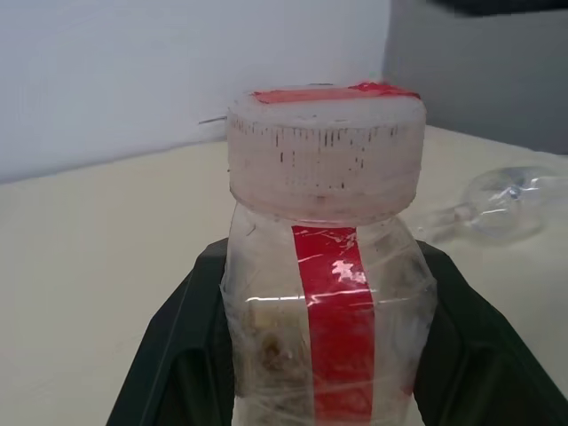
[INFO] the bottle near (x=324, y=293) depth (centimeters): 6.0
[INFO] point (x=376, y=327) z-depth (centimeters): 6.1
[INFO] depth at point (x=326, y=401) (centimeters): 6.7
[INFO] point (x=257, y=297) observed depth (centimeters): 6.1
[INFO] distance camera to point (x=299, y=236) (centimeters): 6.6
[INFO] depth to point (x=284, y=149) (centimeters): 5.8
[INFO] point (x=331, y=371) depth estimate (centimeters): 6.4
